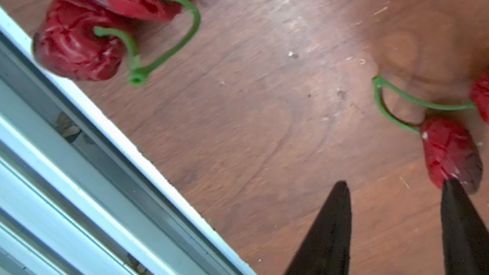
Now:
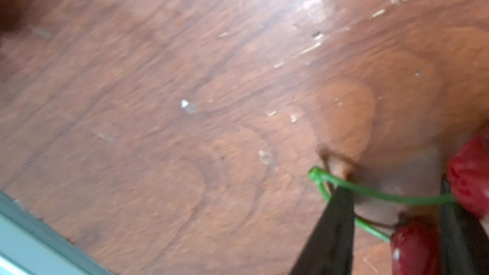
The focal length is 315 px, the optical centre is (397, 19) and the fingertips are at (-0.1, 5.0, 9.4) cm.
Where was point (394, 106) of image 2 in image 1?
[430, 48]
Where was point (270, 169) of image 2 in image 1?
[342, 102]
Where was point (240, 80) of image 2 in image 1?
[331, 35]
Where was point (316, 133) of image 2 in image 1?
[378, 71]
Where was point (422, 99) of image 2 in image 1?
[447, 42]
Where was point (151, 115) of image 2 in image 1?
[264, 64]
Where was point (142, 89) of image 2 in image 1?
[262, 45]
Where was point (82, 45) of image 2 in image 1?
[229, 13]
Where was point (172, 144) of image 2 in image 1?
[274, 87]
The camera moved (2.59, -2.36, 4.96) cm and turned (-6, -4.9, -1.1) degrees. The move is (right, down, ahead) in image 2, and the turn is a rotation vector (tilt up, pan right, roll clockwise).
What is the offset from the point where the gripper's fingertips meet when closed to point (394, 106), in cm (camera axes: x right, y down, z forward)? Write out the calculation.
Same point in image 1: (430, 48)
Lens distortion: small
Corrected for the turn = (430, 48) rotated by (6, 4.9, 1.1) degrees = (457, 16)
Shift in y = 16 - 106 = -90 px
Pixels from centre = 16 - 19 = -3 px
Depth = (focal length × move down - pixels from centre × move ahead) / shift = (315 × (-2.36) - (-3) × 4.96) / (-90) = (-743.4 - (-14.88)) / (-90) = -728.52 / (-90) = 8.1 cm
Right of the camera = (x - centre x) × depth / focal length = (394 - 397) × 8.1 / 315 = -0.1 cm
Down from the camera = (y - centre y) × depth / focal length = (106 - 19) × 8.1 / 315 = 2.2 cm
Offset = (right, down, depth) - fingertips = (-0.1, 2.2, 8.1) - (-0.1, 5.0, 9.4) = (0.0, -2.8, -1.3) cm
Between the fingers? no
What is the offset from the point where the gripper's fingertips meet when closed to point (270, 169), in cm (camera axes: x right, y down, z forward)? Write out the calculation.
Same point in image 1: (342, 102)
Lens distortion: small
Corrected for the turn = (342, 102) rotated by (6, 4.9, 1.1) degrees = (369, 66)
Shift in y = 66 - 169 = -103 px
Pixels from centre = 66 - 19 = 47 px
Depth = (focal length × move down - pixels from centre × move ahead) / shift = (315 × (-2.36) - 47 × 4.96) / (-103) = (-743.4 - 233.12) / (-103) = -976.52 / (-103) = 9.5 cm
Right of the camera ≈ -3.8 cm
Down from the camera ≈ 4.2 cm
Offset = (right, down, depth) - fingertips = (-3.8, 4.2, 9.5) - (-0.1, 5.0, 9.4) = (-3.7, -0.8, 0.1) cm
Between the fingers? maybe
